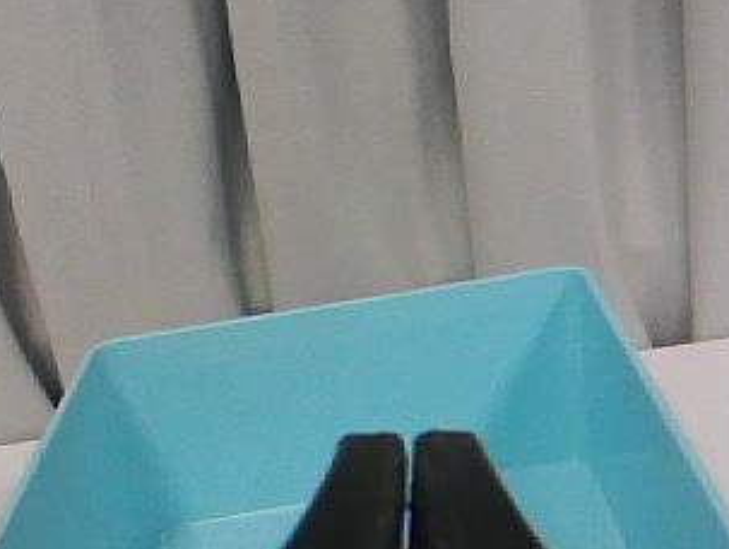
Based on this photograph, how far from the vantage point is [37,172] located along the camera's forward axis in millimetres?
628

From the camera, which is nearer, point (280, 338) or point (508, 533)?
point (508, 533)

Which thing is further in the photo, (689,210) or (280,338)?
(689,210)

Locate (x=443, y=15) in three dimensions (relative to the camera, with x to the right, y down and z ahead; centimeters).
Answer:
(4.2, -13.6, 61.8)

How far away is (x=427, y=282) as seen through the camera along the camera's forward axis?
684 mm

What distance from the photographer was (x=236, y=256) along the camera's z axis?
0.672 m

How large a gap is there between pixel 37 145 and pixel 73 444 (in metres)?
0.189

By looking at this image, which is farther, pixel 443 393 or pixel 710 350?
pixel 710 350

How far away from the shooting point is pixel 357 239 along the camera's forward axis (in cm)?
65.2

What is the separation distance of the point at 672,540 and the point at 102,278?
0.359 m

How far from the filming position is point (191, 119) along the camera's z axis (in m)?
0.625

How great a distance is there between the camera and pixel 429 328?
0.553m

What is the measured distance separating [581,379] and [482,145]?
14.5 cm

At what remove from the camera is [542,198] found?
640mm

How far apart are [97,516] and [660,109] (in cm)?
36.0

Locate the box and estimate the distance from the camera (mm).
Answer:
[123,480], 549 mm

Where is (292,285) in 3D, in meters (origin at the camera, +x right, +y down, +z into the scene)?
(-0.040, 0.006, 0.659)

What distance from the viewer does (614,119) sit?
2.071 feet
